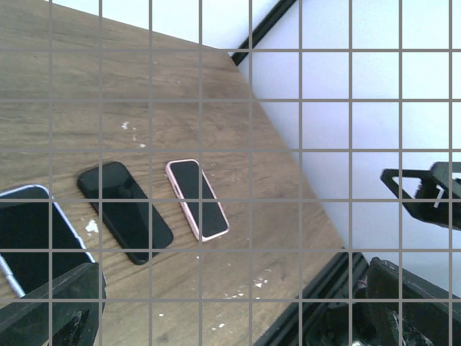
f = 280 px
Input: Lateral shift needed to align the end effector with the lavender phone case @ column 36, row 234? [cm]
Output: 22.1 centimetres left
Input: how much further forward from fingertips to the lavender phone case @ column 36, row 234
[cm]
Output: 18.4 centimetres
